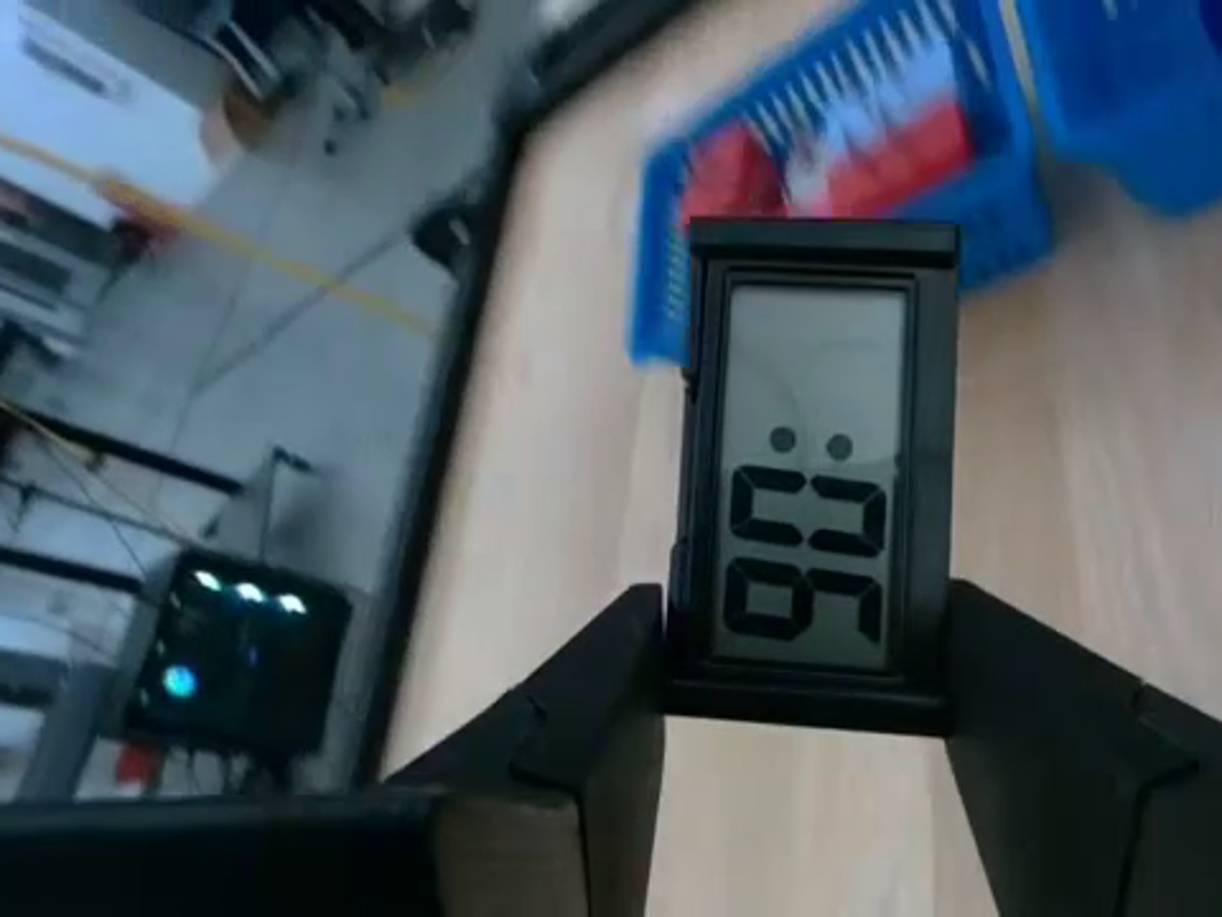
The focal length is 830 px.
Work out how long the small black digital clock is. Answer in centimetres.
Around 5.8 centimeters.

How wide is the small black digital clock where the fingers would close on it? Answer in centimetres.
Around 3.1 centimeters.

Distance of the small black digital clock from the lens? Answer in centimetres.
Around 9.6 centimeters.

